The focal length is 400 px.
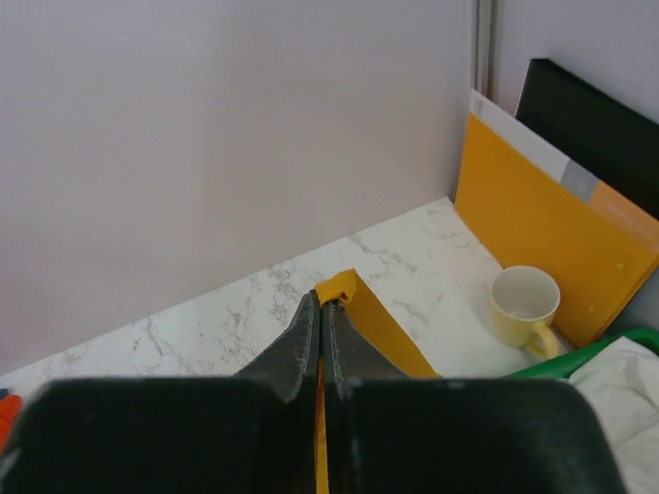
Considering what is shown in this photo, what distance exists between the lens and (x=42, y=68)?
44.3 cm

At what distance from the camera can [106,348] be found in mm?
749

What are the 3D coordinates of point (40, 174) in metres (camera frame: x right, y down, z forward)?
(-0.378, -0.097, 0.524)

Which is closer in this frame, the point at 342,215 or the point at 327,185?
the point at 327,185

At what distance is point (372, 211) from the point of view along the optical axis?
745mm

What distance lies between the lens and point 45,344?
0.746 m

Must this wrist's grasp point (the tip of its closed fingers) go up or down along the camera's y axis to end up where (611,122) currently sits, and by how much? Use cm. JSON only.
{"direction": "up", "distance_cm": 14.7}

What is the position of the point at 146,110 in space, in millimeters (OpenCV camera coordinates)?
(-229, -174, 507)

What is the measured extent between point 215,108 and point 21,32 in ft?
0.688

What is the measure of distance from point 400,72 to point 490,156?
177 millimetres

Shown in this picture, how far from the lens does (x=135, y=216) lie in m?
0.609

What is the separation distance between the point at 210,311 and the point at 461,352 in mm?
442

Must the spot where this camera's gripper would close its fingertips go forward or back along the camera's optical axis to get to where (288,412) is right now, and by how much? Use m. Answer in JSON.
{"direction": "back", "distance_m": 0.104}

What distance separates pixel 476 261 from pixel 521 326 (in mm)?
190

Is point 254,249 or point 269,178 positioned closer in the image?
point 269,178

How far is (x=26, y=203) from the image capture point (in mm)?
546

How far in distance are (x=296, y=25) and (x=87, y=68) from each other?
0.248 meters

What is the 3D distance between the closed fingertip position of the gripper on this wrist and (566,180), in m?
0.425

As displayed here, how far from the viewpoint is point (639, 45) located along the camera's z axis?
0.362 m

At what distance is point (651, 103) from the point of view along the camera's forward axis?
1.218 feet

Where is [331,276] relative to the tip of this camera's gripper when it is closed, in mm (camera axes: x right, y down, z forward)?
(8, 30, 573)

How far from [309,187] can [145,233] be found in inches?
10.67

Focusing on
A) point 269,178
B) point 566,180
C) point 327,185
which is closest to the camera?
point 566,180

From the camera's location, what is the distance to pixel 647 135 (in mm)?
373

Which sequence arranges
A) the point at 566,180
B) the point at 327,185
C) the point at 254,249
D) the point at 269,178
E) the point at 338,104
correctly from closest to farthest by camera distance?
1. the point at 566,180
2. the point at 338,104
3. the point at 269,178
4. the point at 327,185
5. the point at 254,249

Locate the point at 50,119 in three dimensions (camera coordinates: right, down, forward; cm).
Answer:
(-33.5, -15.5, 48.2)

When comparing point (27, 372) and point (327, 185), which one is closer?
point (327, 185)
